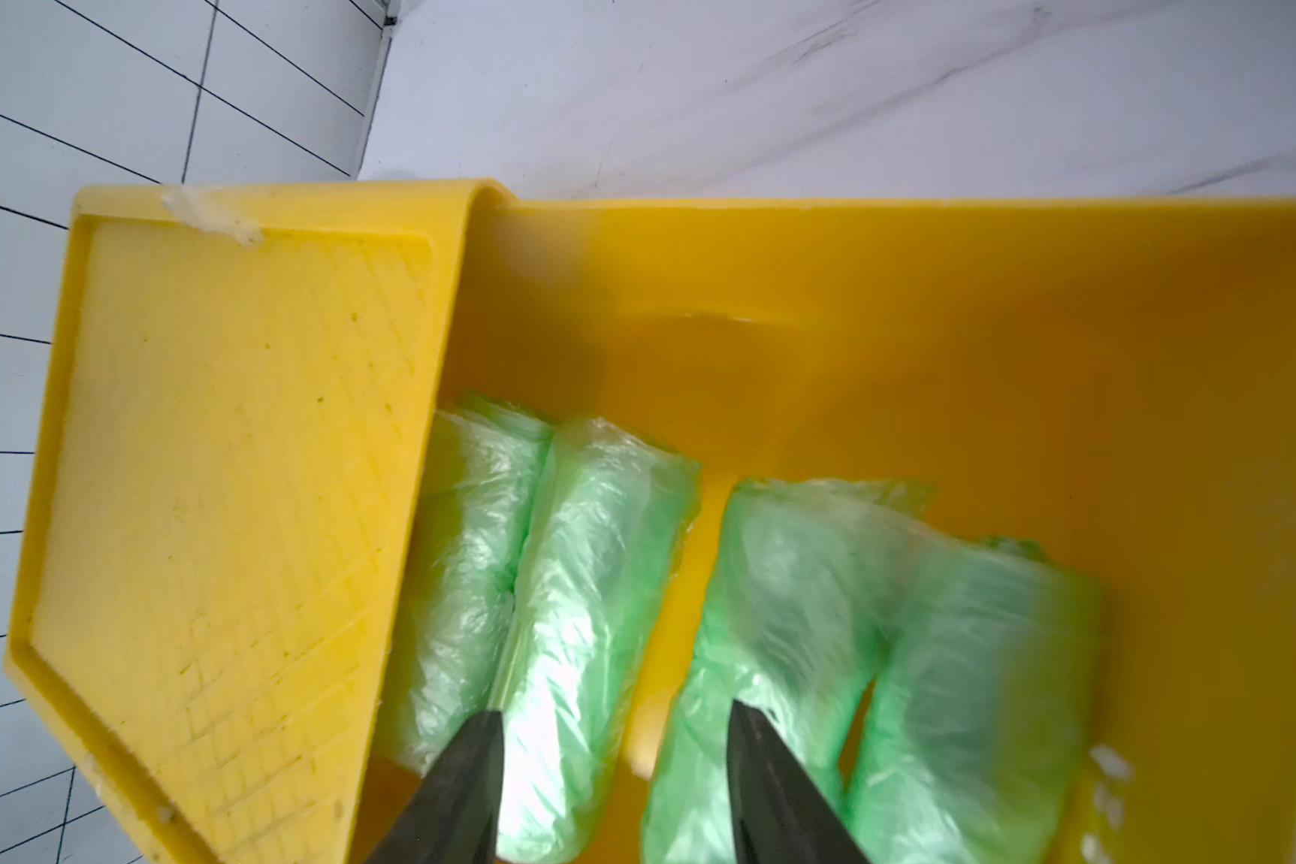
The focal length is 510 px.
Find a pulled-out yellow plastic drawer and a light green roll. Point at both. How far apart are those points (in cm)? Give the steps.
Pulled-out yellow plastic drawer: pixel (233, 662), depth ≈ 13.7 cm
Light green roll: pixel (488, 445), depth ≈ 13.3 cm
Offset across the image ≈ 8.9 cm
Depth offset = 13.7 − 13.3 = 0.4 cm
Total distance = √(offset across the image² + depth offset²) = √(8.9² + 0.4²) = 8.9 cm
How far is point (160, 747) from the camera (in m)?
0.15
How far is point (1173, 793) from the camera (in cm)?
7.9
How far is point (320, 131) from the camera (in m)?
0.50
